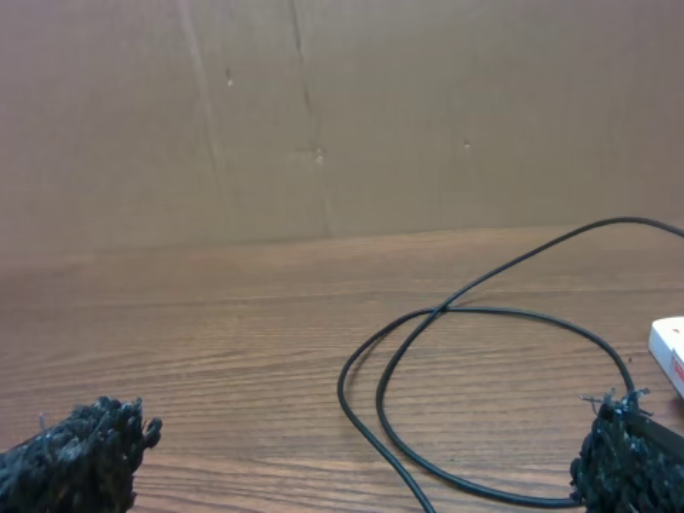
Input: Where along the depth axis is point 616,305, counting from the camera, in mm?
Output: ~416 millimeters
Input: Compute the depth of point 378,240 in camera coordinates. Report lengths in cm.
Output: ~62.9 centimeters
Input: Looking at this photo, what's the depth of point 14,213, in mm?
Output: ~756 millimeters
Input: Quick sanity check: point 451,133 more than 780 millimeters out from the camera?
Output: no
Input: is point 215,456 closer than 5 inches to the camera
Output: no
